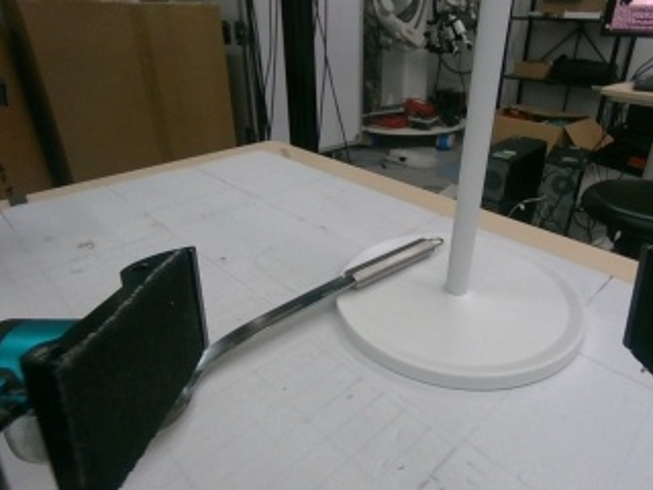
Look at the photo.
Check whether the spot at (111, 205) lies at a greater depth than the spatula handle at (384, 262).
Yes
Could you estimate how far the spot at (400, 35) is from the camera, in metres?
2.762 metres
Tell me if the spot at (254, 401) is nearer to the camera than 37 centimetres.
Yes
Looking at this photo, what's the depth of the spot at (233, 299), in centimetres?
39.2 centimetres
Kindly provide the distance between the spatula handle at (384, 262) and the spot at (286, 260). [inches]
4.1 inches
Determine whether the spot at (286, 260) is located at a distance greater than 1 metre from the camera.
No
